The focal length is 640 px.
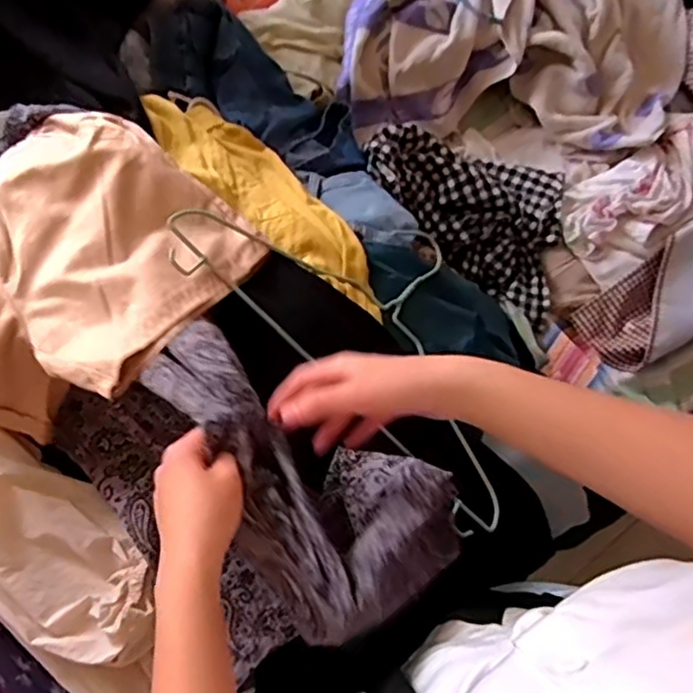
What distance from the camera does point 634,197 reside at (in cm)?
94.0

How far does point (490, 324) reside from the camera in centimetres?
77.0

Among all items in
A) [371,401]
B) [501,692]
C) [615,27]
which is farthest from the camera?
[615,27]

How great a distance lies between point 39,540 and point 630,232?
32.87 inches

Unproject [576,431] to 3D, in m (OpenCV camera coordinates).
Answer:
(0.138, 0.053, 0.417)

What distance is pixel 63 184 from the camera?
1.989 ft

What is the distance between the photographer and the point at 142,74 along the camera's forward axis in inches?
29.62

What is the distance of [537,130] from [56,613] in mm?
914

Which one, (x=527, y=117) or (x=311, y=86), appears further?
(x=527, y=117)

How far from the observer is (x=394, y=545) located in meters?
0.493

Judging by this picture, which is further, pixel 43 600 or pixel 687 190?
pixel 687 190

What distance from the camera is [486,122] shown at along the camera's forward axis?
3.569 ft

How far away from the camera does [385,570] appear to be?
1.575 ft

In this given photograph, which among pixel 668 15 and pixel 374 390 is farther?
pixel 668 15

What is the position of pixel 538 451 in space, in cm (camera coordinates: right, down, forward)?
(12.0, 6.8, 43.2)

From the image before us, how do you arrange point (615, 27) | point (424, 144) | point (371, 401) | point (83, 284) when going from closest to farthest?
point (371, 401) < point (83, 284) < point (424, 144) < point (615, 27)

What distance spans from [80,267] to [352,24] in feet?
1.843

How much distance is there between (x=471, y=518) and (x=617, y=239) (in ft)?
1.565

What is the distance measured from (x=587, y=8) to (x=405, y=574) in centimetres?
86.2

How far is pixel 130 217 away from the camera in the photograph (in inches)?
23.87

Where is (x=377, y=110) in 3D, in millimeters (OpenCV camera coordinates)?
(38, -338, 950)

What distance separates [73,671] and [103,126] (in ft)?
1.788

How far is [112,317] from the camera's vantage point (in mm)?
565
